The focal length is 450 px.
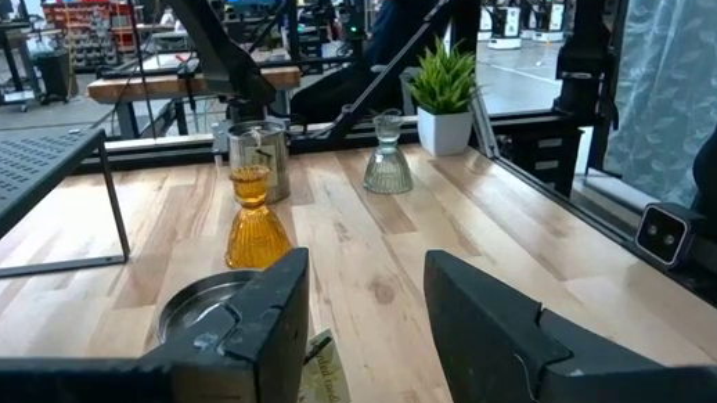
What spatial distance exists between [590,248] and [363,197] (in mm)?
271

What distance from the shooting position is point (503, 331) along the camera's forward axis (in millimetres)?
69

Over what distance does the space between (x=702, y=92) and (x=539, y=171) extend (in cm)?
113.0

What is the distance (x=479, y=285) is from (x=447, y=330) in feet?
0.045

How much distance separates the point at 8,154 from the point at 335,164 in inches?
17.67

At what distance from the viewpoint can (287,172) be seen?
0.603 metres

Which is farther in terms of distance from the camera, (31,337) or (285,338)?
(31,337)

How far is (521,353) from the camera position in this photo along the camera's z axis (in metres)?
0.065

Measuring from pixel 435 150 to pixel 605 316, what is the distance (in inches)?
16.14

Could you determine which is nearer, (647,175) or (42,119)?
(647,175)

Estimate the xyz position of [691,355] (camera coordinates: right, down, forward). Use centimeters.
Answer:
(23.4, 10.8, 32.6)

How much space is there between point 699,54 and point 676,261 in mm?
1540

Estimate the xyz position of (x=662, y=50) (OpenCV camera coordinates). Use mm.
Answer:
(1098, -547, 1672)

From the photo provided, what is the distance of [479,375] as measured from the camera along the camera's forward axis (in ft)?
0.258

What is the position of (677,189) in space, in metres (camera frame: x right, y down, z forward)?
(1.162, -0.046, 1.688)

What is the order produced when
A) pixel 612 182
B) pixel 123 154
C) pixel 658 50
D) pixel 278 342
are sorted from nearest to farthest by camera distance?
pixel 278 342, pixel 123 154, pixel 658 50, pixel 612 182

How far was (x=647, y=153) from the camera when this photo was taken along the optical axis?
70.07 inches

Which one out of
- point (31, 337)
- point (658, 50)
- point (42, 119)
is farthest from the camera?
point (42, 119)

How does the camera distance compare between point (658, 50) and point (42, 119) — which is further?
point (42, 119)

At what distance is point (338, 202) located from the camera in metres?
0.585

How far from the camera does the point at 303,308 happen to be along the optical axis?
0.080 meters

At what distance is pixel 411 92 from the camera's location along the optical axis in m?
0.724

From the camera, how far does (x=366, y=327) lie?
0.363m
